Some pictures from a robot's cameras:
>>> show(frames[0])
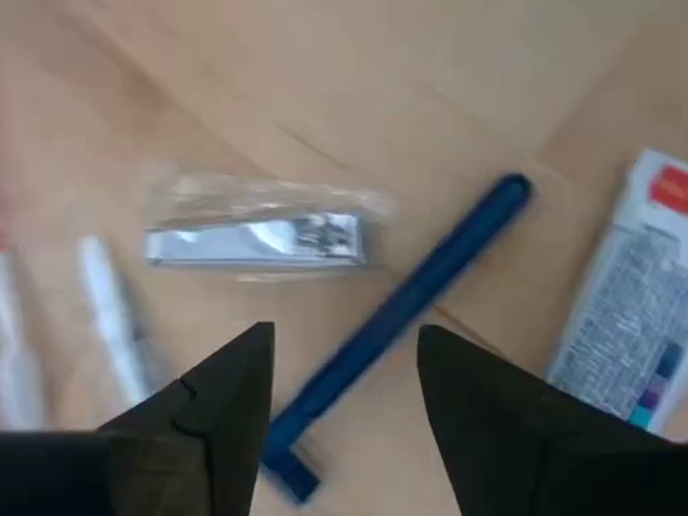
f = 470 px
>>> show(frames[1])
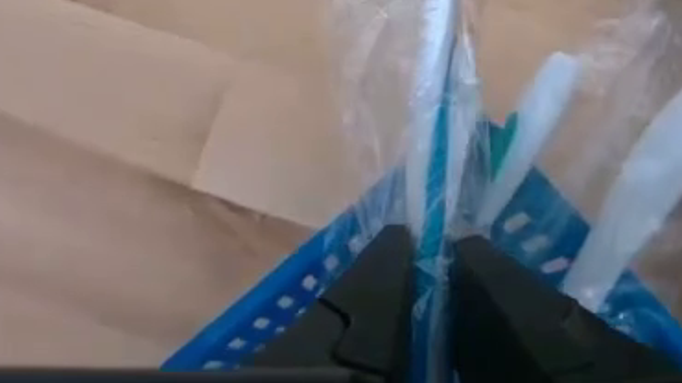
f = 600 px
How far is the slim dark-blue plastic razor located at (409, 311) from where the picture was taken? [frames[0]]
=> 5.1 inches
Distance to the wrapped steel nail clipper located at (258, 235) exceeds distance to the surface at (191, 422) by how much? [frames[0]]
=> 3.2 inches
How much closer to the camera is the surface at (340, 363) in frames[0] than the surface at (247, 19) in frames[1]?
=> 2.5 inches
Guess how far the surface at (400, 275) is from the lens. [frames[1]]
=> 3.3 inches
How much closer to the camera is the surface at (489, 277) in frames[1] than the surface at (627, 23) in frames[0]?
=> 1.3 inches
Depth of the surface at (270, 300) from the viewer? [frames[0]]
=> 5.9 inches
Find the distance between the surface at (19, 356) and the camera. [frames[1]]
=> 7.2 inches
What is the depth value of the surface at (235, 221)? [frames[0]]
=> 5.9 inches
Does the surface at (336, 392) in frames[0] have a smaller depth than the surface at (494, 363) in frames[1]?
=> No
